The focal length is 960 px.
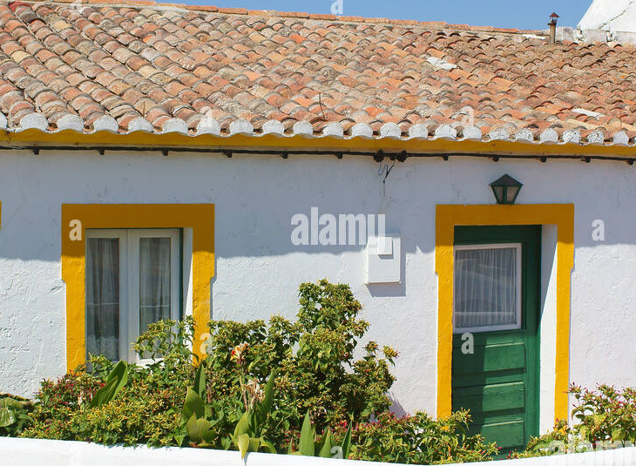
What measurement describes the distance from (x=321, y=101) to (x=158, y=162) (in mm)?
1755

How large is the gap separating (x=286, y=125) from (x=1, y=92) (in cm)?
224

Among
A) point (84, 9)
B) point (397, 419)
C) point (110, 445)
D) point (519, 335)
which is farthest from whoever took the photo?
point (84, 9)

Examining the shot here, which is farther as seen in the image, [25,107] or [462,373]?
[462,373]

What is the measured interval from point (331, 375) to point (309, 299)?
2.36 ft

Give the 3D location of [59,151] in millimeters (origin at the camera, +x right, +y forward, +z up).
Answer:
(-1956, 7339, 618)

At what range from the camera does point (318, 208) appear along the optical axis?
8.09 metres

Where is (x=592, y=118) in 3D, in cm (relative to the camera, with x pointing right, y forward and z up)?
(269, 940, 112)

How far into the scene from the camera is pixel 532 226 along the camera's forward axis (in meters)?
9.16

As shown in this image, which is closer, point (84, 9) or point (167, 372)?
point (167, 372)

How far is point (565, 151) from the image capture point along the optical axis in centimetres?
873

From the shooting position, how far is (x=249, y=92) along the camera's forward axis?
8.66 m

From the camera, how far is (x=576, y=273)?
909 cm

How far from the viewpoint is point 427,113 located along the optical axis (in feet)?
28.0

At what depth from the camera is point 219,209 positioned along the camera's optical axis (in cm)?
779

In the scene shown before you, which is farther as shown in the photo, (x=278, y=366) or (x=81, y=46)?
(x=81, y=46)

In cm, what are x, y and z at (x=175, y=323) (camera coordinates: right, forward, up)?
(-106, 715, -68)

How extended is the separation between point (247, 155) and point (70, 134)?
1484 millimetres

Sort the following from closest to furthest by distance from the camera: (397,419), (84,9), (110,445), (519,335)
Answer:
(110,445) < (397,419) < (519,335) < (84,9)

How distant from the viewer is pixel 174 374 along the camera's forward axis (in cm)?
683

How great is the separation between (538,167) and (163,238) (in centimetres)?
352

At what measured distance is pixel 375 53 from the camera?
1085 cm

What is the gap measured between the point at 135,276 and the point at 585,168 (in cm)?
433
